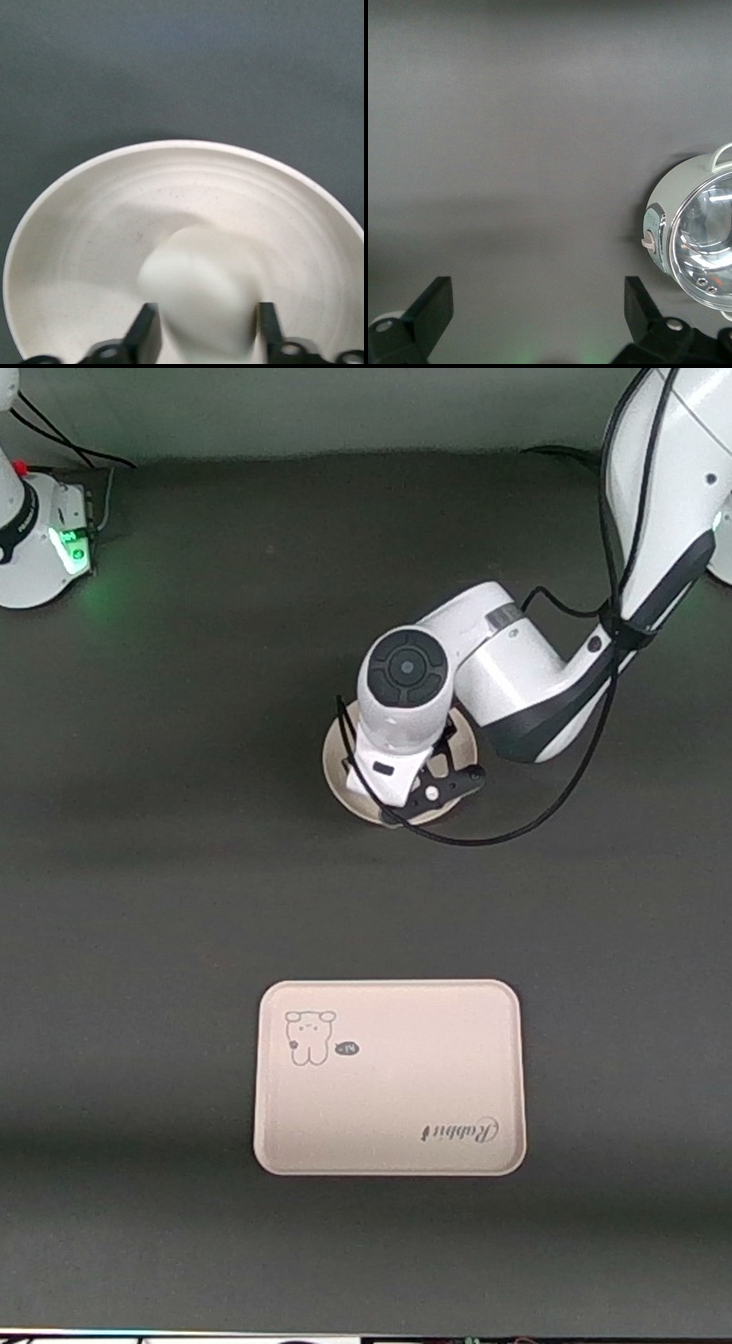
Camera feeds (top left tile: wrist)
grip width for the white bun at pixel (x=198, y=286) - 5.7 cm
